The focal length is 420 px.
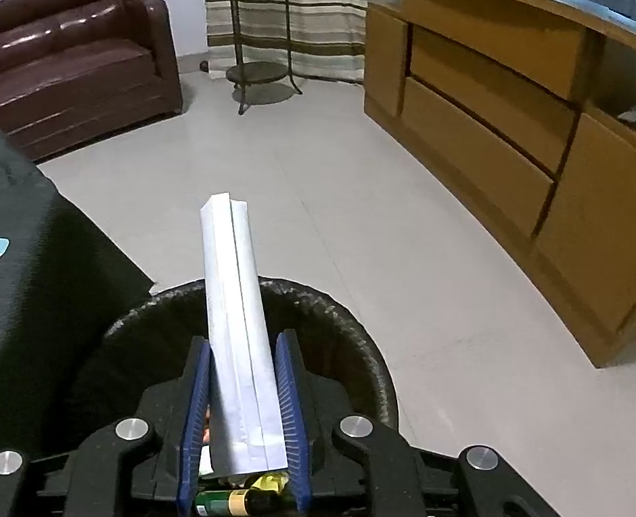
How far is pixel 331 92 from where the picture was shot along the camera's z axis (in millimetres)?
1784

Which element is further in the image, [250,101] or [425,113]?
[250,101]

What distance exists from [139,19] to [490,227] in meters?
1.491

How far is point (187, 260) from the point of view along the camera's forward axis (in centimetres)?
100.6

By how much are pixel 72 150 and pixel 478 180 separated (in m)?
1.484

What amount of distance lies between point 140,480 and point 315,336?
0.797 ft

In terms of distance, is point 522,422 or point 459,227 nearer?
point 522,422

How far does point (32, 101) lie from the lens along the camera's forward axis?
46.65 inches

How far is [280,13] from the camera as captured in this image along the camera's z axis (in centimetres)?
162.4

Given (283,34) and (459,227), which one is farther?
(283,34)

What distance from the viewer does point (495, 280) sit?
970mm

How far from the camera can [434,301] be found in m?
0.924

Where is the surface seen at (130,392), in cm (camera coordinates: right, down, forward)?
(-14.6, 10.9, 29.5)

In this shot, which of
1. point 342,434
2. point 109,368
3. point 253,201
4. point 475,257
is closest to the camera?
point 342,434

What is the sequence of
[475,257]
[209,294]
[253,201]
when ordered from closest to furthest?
[209,294]
[475,257]
[253,201]

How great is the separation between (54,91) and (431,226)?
1.386 metres

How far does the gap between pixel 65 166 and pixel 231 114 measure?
707 millimetres

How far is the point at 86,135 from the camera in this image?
1403 mm

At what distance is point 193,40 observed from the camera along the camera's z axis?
75.22 inches

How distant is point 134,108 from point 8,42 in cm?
74.1

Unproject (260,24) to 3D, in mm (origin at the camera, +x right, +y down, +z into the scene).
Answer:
(-225, -1073, 1681)

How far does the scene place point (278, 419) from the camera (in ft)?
0.341

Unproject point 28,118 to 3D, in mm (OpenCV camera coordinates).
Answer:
(-1063, -530, 1208)
